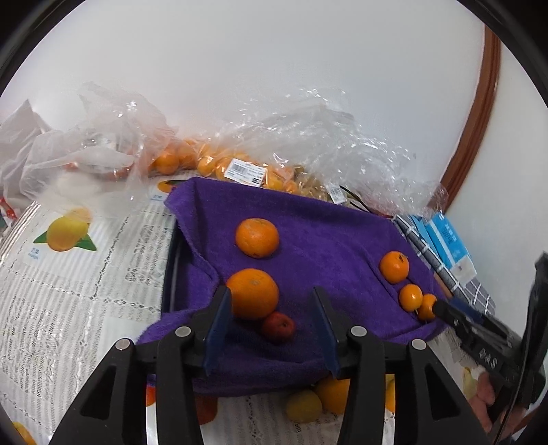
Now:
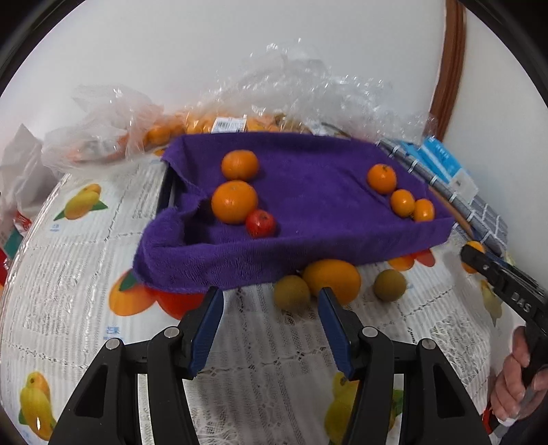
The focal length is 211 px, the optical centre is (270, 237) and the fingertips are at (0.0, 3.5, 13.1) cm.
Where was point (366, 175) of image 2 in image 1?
[380, 260]
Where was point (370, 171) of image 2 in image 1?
[384, 257]
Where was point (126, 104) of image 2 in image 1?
[137, 122]
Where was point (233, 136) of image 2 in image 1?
[251, 192]
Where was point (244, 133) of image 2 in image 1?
[263, 189]
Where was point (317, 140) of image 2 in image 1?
[336, 210]
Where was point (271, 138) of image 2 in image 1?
[290, 202]
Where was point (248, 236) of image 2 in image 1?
[265, 340]
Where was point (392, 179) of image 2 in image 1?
[405, 271]
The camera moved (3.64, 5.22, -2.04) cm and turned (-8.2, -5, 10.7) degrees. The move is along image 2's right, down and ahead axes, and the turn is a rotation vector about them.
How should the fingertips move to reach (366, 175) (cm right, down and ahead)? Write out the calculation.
Match in image 1: (380, 260)
Lens distortion: significant, but it mostly cancels in the depth
Corrected for the turn = (380, 260) rotated by (8.2, 5, -10.7) degrees = (404, 207)
Shift in x = 404 − 366 = 38 px
Pixels from centre = 404 − 270 = 134 px
Depth = (focal length × move right − pixels from centre × move ahead) / shift = (211 × 3.64 − 134 × (-2.04)) / 38 = (768.04 − (-273.36)) / 38 = 1041.4 / 38 = 27.4 cm
Right of the camera ≈ 13.9 cm
Down from the camera ≈ -9.1 cm
Offset = (right, down, depth) − fingertips = (13.9, -9.1, 27.4) − (0.0, 3.5, 13.1) = (13.9, -12.6, 14.3) cm
Is that point where the fingertips would close? no
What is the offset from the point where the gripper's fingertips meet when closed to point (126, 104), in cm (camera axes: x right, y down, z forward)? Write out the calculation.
Match in image 1: (137, 122)
Lens distortion: too large to triangulate
Estimated depth ≈ 16.3 cm
Right of the camera ≈ -16.7 cm
Down from the camera ≈ -15.4 cm
Offset = (right, down, depth) − fingertips = (-16.7, -15.4, 16.3) − (0.0, 3.5, 13.1) = (-16.7, -18.9, 3.2) cm
Is that point where the fingertips would close? no
